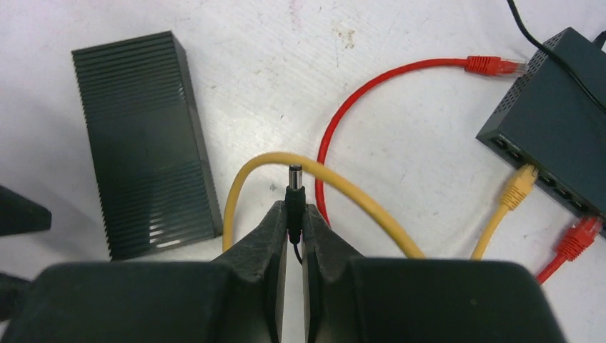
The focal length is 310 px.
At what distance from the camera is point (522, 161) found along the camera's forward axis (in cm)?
22.2

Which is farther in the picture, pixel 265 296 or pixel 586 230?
pixel 586 230

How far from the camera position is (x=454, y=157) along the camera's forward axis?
232 millimetres

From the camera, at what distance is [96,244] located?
210 mm

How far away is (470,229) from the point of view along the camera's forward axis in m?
0.227

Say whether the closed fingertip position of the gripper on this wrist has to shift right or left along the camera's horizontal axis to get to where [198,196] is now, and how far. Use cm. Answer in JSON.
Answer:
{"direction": "left", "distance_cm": 6.0}

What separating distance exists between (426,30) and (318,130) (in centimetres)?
11.9

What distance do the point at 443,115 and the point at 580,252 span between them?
136 mm

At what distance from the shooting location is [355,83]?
0.234 meters

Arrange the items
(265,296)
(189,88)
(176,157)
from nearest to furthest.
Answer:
1. (265,296)
2. (176,157)
3. (189,88)

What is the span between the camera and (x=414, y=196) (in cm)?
22.7

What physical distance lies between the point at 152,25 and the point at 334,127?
0.156m

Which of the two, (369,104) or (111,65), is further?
(369,104)

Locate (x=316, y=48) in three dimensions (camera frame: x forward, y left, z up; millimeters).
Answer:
(235, -12, 93)

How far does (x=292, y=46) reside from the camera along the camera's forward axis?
0.234m

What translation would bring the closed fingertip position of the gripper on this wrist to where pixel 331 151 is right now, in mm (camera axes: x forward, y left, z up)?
(78, -26, 32)

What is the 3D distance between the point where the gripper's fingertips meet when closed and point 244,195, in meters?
0.079

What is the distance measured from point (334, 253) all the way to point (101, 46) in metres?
0.206

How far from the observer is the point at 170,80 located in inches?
7.82

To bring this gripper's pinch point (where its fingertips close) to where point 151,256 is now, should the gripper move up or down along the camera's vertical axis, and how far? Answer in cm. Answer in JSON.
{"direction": "down", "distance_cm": 4.1}

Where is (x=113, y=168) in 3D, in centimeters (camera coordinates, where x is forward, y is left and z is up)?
(19.1, 11.6, 0.2)

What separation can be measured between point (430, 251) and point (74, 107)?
0.904ft

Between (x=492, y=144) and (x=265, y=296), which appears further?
(x=492, y=144)

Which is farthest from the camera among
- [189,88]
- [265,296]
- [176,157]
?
[189,88]

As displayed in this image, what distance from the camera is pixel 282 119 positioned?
227 millimetres

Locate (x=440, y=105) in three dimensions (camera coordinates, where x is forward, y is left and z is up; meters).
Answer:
(0.236, -0.107, 0.050)

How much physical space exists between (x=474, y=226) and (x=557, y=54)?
0.138 m
